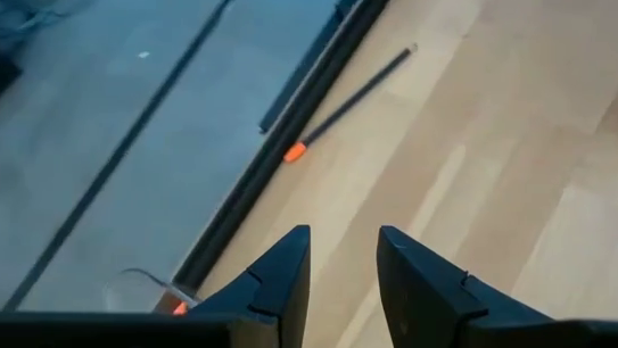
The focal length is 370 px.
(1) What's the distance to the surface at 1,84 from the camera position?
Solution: approximately 2296 millimetres
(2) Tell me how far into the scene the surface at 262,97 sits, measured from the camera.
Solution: approximately 1573 millimetres
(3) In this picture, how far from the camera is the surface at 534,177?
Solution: approximately 310 millimetres
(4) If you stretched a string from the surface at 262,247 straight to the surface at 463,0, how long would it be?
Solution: approximately 337 millimetres
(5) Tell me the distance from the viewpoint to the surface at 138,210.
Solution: approximately 1572 millimetres
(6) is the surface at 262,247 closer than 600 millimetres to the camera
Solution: yes
